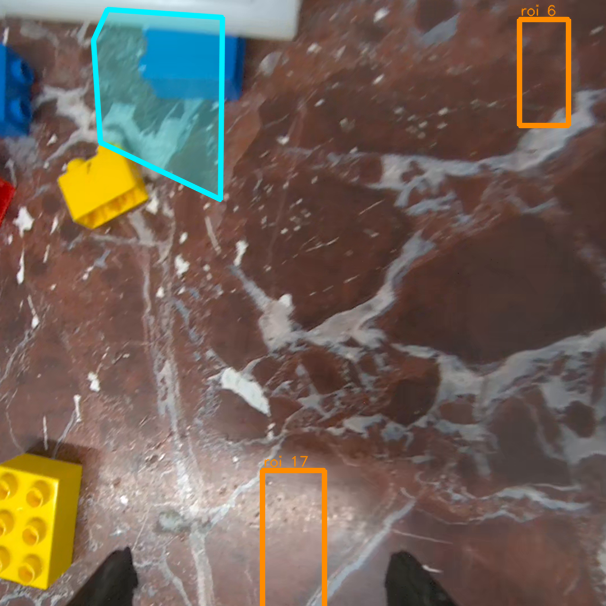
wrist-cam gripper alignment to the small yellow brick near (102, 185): 6.4 centimeters left, then 7.0 centimeters up
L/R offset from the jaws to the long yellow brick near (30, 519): 9.9 centimeters left
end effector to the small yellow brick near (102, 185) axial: 11.8 centimeters
